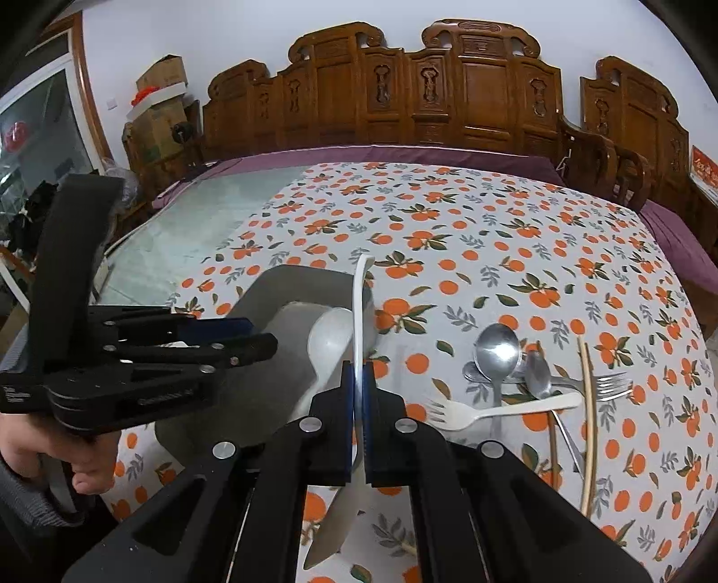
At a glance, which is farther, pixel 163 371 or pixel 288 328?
pixel 288 328

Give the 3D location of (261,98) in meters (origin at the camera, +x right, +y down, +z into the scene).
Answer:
(-0.550, -1.177, 1.199)

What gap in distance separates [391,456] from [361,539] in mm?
141

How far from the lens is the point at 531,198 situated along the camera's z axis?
42.2 cm

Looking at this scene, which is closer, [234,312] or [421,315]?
[234,312]

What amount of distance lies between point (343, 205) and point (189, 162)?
65.86 inches

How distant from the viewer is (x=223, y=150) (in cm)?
148.0

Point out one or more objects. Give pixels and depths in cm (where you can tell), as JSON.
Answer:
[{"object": "orange-print tablecloth", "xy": [493, 251], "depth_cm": 32.7}, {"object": "white utensil handle", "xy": [359, 305]}]

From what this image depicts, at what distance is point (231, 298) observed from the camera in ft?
1.097

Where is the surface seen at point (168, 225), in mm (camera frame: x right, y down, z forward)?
(-509, -208, 598)

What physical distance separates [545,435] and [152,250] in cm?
76.1

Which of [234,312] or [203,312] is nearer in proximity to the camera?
[234,312]

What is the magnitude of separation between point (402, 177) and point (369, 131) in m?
0.805

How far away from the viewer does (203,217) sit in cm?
56.9

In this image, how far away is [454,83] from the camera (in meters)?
0.848

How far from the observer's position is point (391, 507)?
15.6 centimetres

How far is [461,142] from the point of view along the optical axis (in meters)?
0.984

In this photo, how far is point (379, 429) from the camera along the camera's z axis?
80 mm
